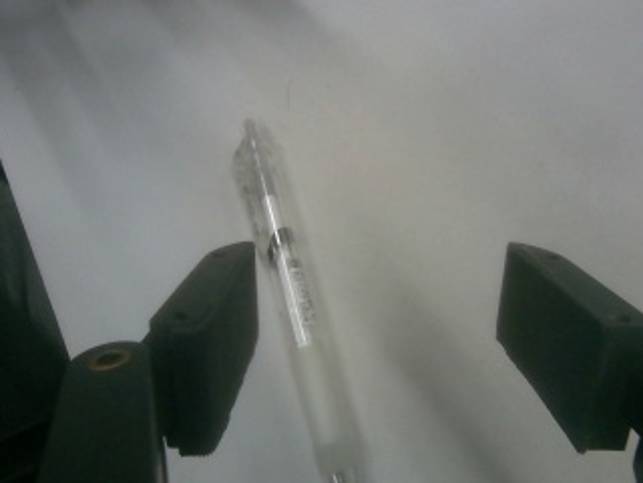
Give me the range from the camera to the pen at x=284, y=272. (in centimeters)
Roughly 16.3 cm
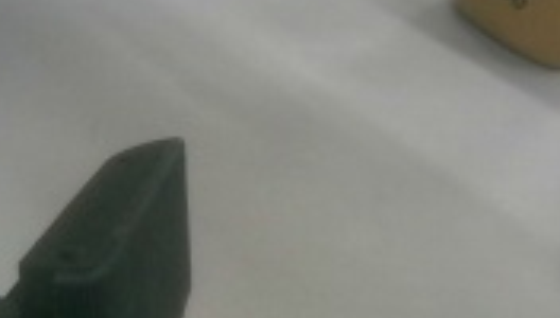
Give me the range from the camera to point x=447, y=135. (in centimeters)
Roughly 27.1 cm
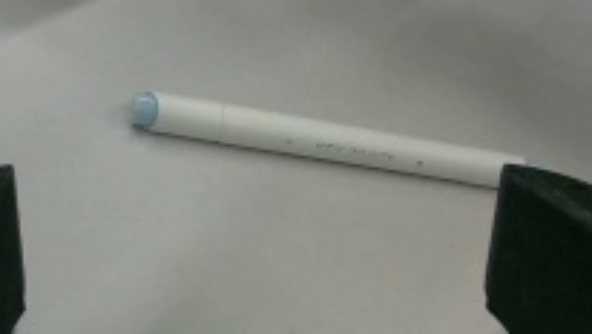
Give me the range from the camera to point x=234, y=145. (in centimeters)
Roughly 20.2 cm
